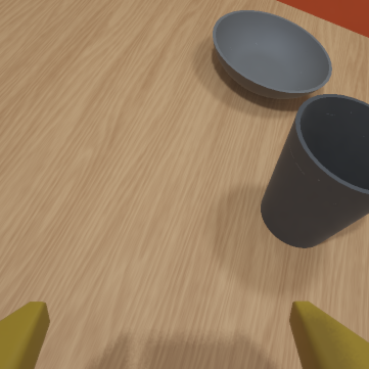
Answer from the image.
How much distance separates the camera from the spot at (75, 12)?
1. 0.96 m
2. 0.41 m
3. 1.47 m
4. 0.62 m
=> 2
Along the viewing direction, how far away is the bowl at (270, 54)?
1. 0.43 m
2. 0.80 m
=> 1
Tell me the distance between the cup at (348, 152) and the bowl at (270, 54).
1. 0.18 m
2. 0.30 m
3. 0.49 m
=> 1
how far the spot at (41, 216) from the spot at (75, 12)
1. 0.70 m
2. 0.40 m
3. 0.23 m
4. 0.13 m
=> 3
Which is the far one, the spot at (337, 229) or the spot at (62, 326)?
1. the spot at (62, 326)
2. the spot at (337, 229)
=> 2
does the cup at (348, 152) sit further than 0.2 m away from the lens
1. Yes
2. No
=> 1
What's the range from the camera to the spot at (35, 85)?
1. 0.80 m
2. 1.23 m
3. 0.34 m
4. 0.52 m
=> 3
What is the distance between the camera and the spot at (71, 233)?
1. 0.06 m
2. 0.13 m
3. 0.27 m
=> 3
